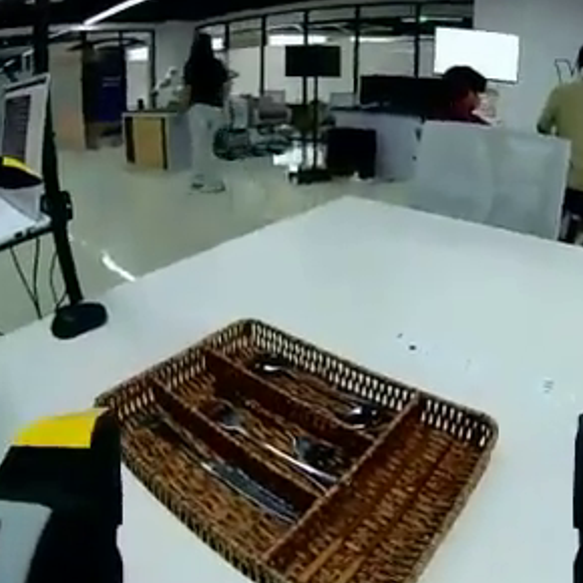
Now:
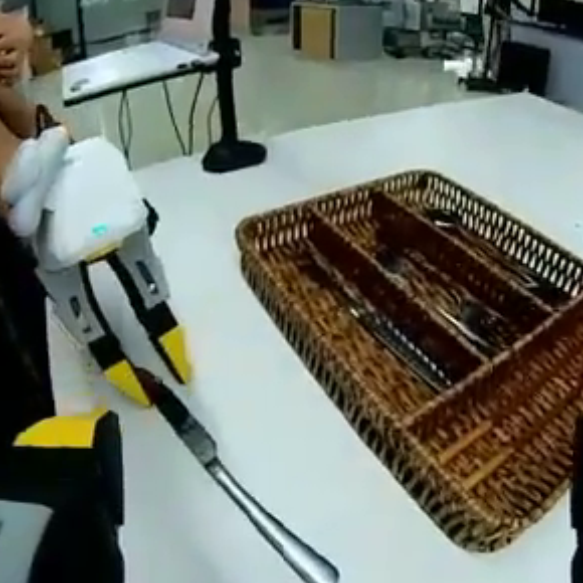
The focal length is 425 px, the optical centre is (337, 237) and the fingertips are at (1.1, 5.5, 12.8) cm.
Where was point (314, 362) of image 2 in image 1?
[184, 515]
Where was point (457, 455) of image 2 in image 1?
[318, 570]
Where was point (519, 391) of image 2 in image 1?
[361, 507]
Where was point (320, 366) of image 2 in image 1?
[189, 519]
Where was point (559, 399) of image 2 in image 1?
[398, 506]
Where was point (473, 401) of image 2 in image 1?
[321, 524]
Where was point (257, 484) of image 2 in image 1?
out of view
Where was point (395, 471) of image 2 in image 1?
out of view
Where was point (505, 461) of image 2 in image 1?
[360, 566]
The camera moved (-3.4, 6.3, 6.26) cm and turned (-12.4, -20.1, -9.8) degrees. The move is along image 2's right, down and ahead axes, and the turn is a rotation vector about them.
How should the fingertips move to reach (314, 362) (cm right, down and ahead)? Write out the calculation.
Same point in image 1: (184, 515)
Lens distortion: too large to triangulate
Estimated depth ≈ 31.5 cm
Right of the camera ≈ -1.8 cm
Down from the camera ≈ 9.6 cm
From the fingertips = (right, down, depth) − fingertips = (-1.8, 9.6, 31.5) − (1.1, 5.5, 12.8) = (-2.9, 4.1, 18.7) cm
Is that point where the fingertips would close? no
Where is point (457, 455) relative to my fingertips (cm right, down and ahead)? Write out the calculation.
Same point in image 1: (318, 570)
Lens distortion: too large to triangulate
Estimated depth ≈ 24.8 cm
Right of the camera ≈ 7.9 cm
Down from the camera ≈ 14.5 cm
From the fingertips = (right, down, depth) − fingertips = (7.9, 14.5, 24.8) − (1.1, 5.5, 12.8) = (6.8, 9.0, 12.0) cm
Is that point where the fingertips would close? no
